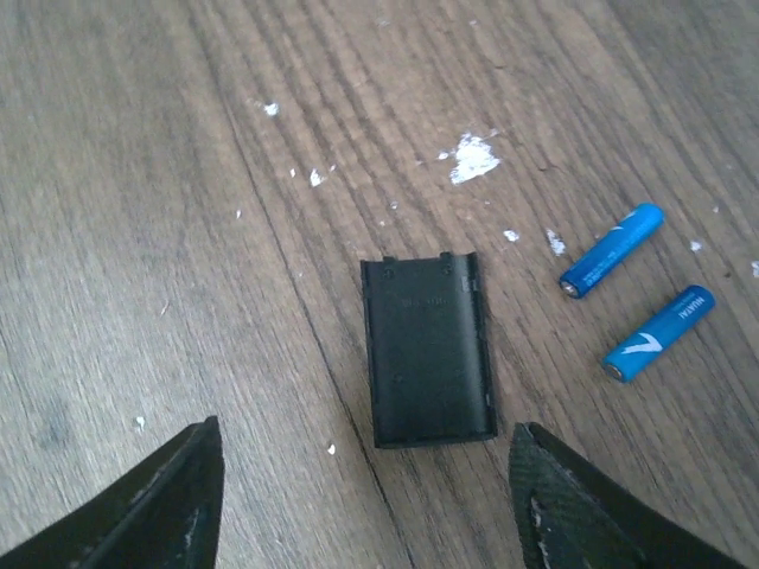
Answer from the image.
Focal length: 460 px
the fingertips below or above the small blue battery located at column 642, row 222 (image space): Below
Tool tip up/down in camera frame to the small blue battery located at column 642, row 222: Up
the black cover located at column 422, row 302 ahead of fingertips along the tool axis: 7.2cm
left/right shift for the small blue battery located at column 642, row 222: Right: 9.0cm
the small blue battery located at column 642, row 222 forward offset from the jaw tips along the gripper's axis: 8.4cm
